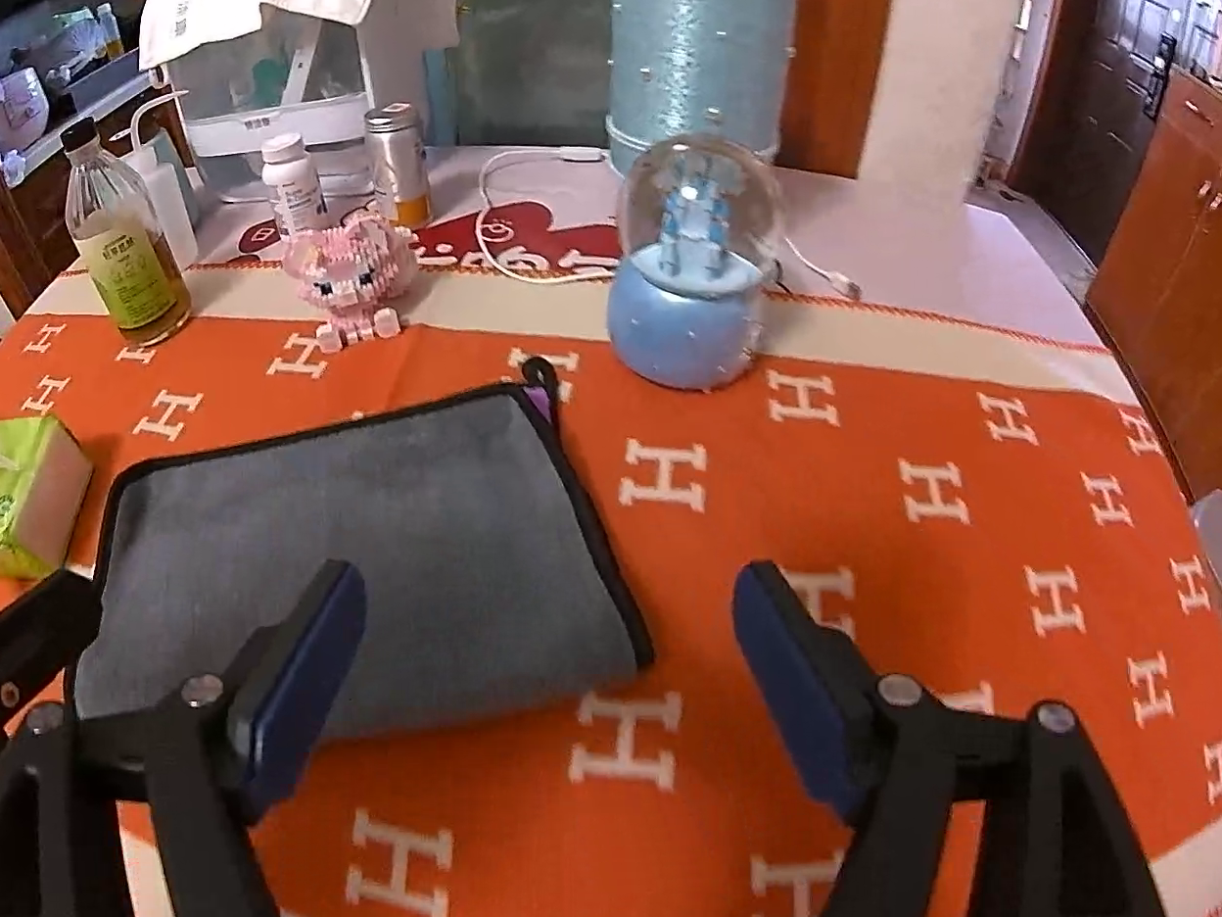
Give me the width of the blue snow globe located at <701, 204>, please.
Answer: 9.0 cm
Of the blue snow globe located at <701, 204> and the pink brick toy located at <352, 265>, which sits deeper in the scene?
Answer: The pink brick toy
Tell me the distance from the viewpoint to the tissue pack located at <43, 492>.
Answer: 28.0 cm
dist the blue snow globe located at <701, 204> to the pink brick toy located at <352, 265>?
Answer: 22.8 cm
